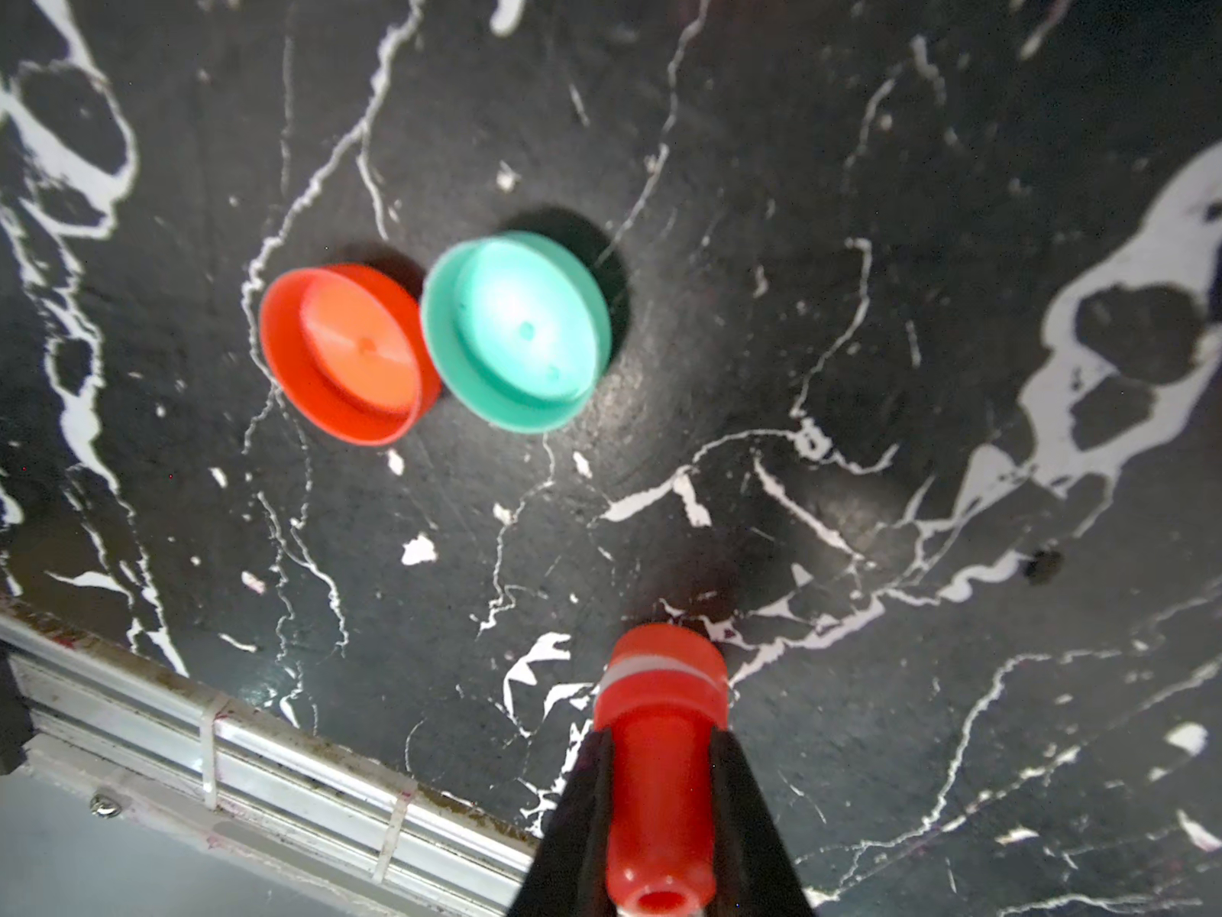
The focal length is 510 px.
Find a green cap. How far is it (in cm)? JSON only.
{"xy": [515, 313], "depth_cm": 7.5}
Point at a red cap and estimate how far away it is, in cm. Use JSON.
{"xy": [347, 358], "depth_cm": 8.4}
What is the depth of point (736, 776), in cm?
7.4
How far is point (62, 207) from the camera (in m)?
0.08
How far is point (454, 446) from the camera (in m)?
0.09
